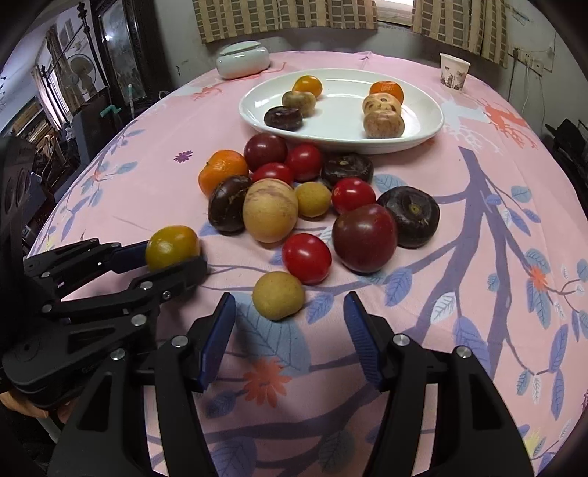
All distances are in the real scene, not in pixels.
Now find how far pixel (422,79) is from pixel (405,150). approximately 34.6 centimetres
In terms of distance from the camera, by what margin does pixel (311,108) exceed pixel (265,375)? approximately 12.9 centimetres
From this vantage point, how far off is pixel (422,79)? approximately 34.3 centimetres
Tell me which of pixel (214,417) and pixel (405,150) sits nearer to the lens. pixel (214,417)
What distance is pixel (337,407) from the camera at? approximately 9.3 centimetres
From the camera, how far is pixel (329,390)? approximately 9.9 centimetres
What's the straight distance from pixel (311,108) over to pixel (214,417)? approximately 30.2 centimetres
